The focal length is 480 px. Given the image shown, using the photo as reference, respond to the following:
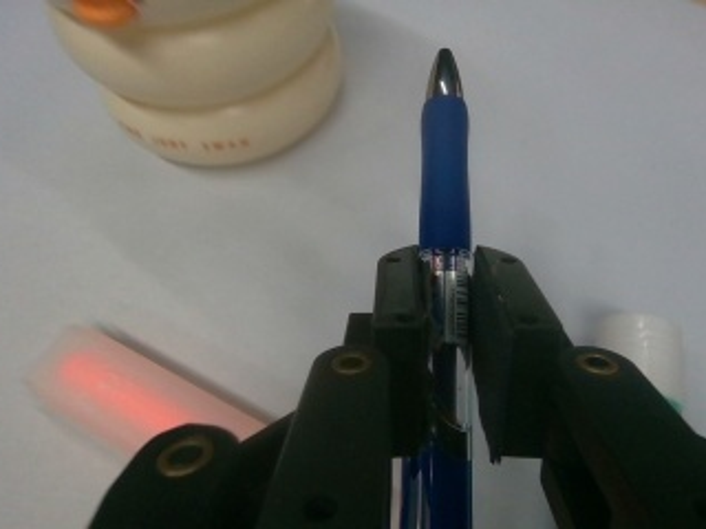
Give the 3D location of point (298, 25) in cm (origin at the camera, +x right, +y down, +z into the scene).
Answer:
(-1.8, -8.3, 16.9)

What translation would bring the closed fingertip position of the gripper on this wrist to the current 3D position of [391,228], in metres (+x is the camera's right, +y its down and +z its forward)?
(-0.004, -0.021, 0.081)

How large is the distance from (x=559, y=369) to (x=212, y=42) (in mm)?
144

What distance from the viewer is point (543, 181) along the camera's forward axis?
197 mm

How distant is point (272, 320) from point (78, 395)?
0.063 m

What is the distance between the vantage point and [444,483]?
77 millimetres

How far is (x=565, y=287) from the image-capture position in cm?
17.4

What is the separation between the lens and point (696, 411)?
149 millimetres

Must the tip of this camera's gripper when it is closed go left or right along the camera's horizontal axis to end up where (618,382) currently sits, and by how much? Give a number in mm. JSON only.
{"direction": "right", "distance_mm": 17}

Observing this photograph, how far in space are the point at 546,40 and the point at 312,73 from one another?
133 mm

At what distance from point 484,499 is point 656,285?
102 mm

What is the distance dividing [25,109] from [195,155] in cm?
10.4

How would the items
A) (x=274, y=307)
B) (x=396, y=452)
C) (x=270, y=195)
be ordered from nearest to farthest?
(x=396, y=452)
(x=274, y=307)
(x=270, y=195)

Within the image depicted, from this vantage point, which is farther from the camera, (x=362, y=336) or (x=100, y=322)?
(x=100, y=322)

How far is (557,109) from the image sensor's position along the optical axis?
0.711 ft

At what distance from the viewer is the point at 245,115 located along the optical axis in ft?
0.600

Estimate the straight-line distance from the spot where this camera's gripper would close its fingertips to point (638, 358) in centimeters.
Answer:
7.4

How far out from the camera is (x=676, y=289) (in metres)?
0.170

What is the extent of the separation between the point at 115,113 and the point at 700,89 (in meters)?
0.264

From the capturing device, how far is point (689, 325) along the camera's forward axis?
0.163 meters

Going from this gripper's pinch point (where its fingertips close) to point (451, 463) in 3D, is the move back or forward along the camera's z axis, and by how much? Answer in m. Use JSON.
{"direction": "back", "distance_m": 0.034}

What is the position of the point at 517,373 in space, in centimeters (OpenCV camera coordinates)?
(2.5, 1.6, 7.0)

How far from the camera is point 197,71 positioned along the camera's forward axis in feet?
0.530

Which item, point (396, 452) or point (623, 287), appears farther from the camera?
point (623, 287)

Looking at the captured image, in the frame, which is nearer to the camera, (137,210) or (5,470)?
(5,470)

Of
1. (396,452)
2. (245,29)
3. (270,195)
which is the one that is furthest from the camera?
(270,195)

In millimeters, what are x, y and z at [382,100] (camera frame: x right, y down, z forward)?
(14, -78, 226)
